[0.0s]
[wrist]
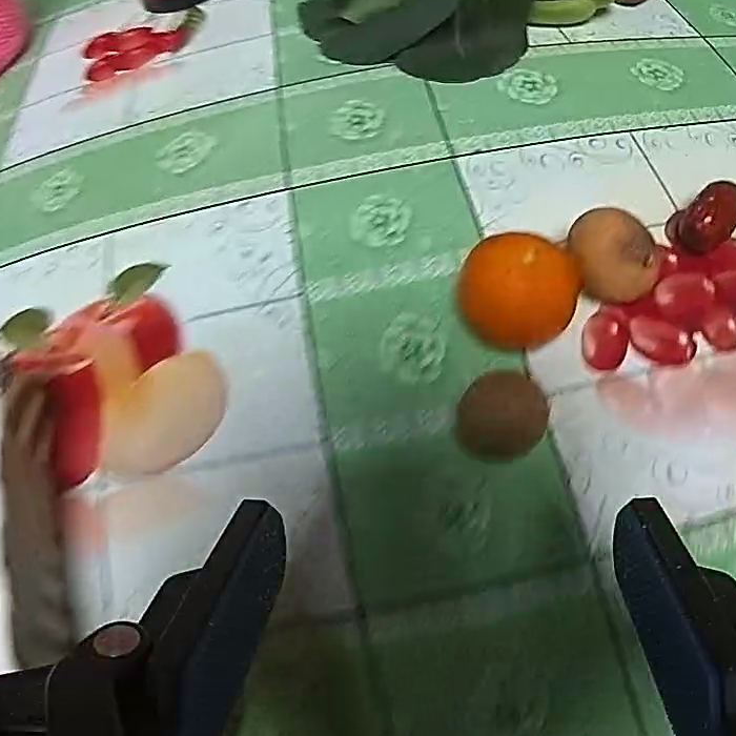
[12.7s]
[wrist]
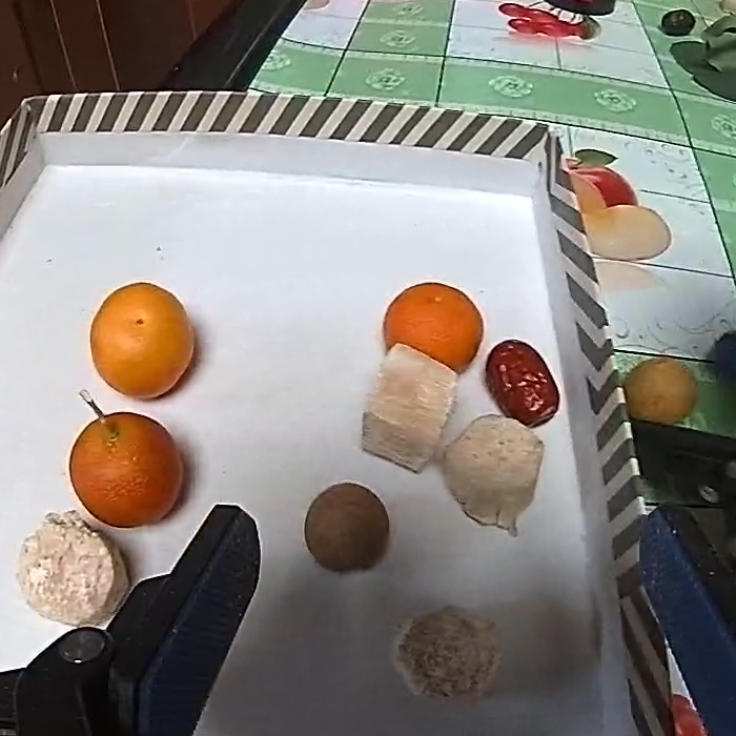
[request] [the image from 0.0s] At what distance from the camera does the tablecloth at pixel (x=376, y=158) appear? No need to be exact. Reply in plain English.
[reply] Depth: 0.22 m.
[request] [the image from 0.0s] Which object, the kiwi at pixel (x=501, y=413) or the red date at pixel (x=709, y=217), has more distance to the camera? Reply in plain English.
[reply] The red date, it's more distant.
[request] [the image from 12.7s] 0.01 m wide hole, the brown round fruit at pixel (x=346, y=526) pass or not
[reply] Nope.
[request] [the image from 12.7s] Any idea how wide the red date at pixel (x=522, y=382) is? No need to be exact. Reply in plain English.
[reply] I'd put it at 0.02 m.
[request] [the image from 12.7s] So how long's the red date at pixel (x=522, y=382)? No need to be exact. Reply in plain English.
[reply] Best guess, 0.03 m.
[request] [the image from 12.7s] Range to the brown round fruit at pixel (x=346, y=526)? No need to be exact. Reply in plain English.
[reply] Somewhere near 0.16 m.
